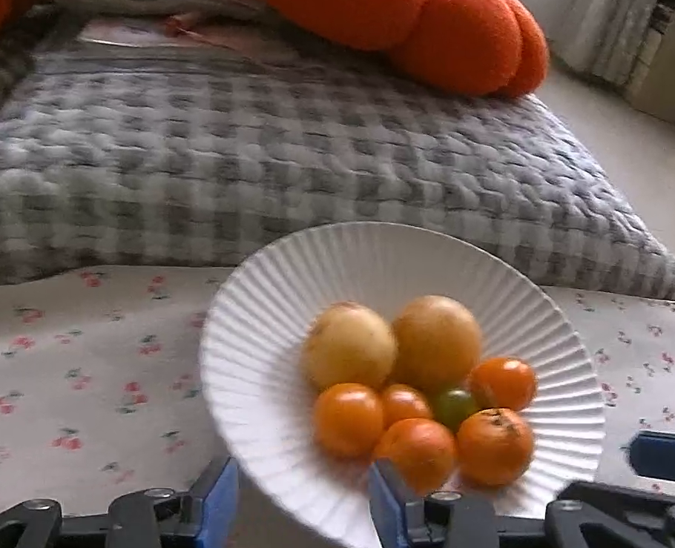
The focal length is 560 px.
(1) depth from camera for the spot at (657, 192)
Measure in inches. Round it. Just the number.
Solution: 59
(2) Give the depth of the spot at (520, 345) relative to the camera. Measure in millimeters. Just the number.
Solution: 312
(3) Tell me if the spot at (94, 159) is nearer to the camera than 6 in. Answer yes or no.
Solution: no
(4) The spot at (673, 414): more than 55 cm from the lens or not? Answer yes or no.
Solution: no
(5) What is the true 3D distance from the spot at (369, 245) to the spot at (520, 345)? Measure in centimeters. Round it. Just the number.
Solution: 11
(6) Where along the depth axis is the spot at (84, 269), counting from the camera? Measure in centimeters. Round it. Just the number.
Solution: 32
